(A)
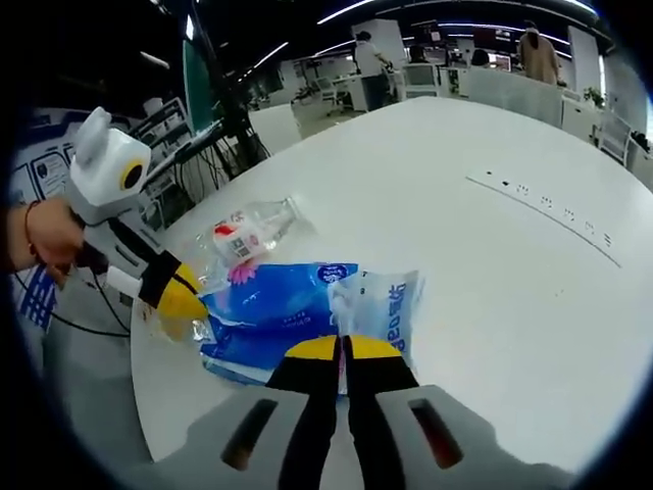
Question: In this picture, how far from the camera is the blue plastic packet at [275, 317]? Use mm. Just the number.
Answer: 145

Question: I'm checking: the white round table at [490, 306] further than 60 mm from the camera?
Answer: Yes.

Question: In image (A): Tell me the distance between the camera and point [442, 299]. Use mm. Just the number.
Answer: 159

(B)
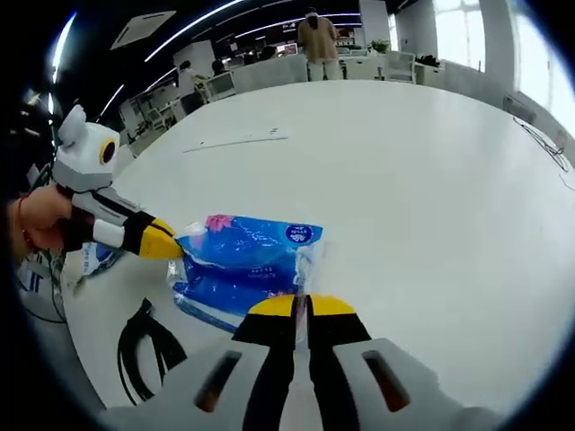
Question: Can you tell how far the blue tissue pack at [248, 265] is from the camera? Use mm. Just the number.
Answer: 146

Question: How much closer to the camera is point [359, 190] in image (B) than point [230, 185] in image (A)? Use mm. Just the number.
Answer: 266

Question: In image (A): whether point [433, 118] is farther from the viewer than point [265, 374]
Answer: Yes.

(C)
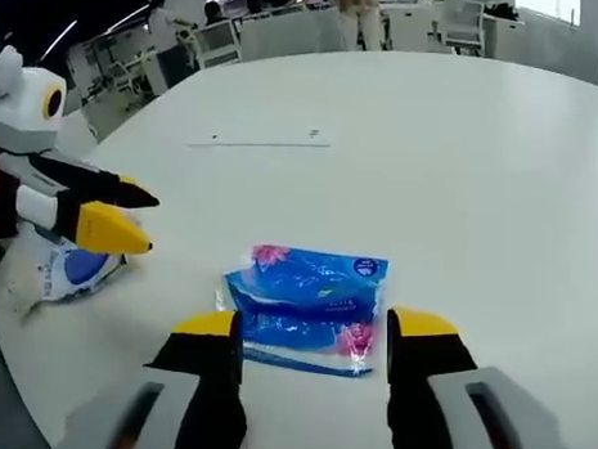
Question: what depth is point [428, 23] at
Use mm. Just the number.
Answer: 2047

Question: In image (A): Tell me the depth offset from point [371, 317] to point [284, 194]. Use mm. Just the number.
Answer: 198

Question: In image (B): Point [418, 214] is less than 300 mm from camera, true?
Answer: Yes.

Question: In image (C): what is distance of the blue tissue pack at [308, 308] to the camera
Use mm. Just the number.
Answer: 209

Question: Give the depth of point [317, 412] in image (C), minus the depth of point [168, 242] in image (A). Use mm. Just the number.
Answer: -196

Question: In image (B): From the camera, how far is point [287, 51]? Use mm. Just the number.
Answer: 2312

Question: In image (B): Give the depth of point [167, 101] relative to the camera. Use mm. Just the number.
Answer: 3552

